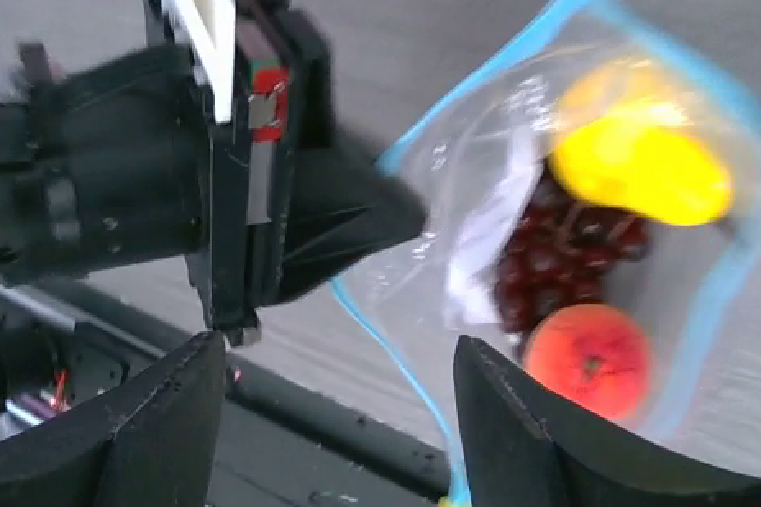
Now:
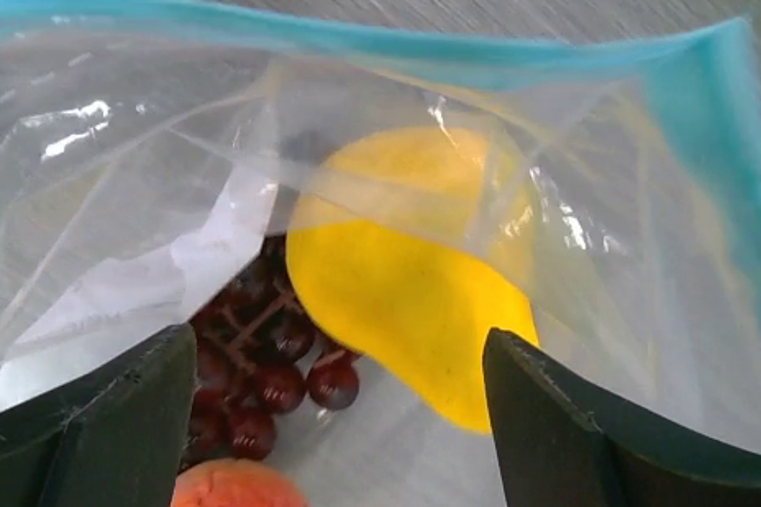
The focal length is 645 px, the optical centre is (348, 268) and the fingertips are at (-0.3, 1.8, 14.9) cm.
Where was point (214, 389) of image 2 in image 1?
[551, 269]
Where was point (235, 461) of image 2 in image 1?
[576, 305]
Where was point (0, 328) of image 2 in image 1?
[438, 248]
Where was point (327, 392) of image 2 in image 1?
[628, 251]
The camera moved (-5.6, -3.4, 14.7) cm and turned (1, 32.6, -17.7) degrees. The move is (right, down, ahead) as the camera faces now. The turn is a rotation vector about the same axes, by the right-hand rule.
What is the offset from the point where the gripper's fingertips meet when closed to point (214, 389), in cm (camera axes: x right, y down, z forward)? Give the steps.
Match in image 1: (551, 269)
Lens distortion: small
Corrected for the turn = (551, 269) rotated by (-1, -32.6, 17.7) degrees = (168, 284)
Shift in y = 284 - 389 = -105 px
Pixels from centre = 284 - 268 = 16 px
Depth = (focal length * move down - pixels from centre * move ahead) / shift = (645 * (-3.4) - 16 * 14.7) / (-105) = (-2193 - 235.2) / (-105) = -2428.2 / (-105) = 23.1 cm
Right of the camera = (x - centre x) * depth / focal length = (214 - 348) * 23.1 / 645 = -4.8 cm
Down from the camera = (y - centre y) * depth / focal length = (389 - 268) * 23.1 / 645 = 4.3 cm
From the fingertips = (right, down, depth) - fingertips = (-4.8, 4.3, 23.1) - (-0.3, 1.8, 14.9) = (-4.5, 2.5, 8.2) cm
Would the fingertips close on that exact spot? no
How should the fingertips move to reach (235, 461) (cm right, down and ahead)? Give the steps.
Match in image 1: (576, 305)
Lens distortion: small
Corrected for the turn = (576, 305) rotated by (-1, -32.6, 17.7) degrees = (180, 324)
Shift in y = 324 - 461 = -137 px
Pixels from centre = 324 - 268 = 56 px
Depth = (focal length * move down - pixels from centre * move ahead) / shift = (645 * (-3.4) - 56 * 14.7) / (-137) = (-2193 - 823.2) / (-137) = -3016.2 / (-137) = 22.0 cm
Right of the camera = (x - centre x) * depth / focal length = (235 - 348) * 22.0 / 645 = -3.9 cm
Down from the camera = (y - centre y) * depth / focal length = (461 - 268) * 22.0 / 645 = 6.6 cm
From the fingertips = (right, down, depth) - fingertips = (-3.9, 6.6, 22.0) - (-0.3, 1.8, 14.9) = (-3.6, 4.8, 7.1) cm
Would the fingertips close on that exact spot? no
